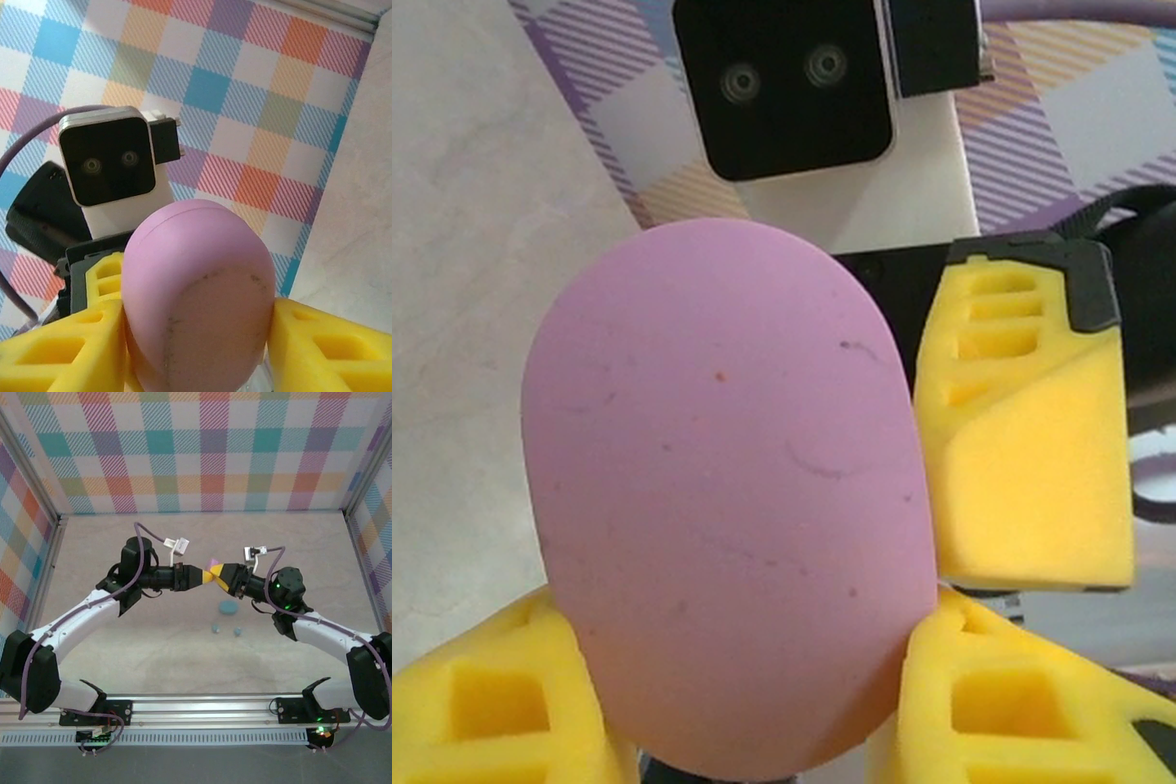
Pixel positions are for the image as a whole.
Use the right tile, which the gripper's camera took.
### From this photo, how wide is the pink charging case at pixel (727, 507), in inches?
about 1.5in

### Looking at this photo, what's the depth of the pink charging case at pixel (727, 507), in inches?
about 2.9in

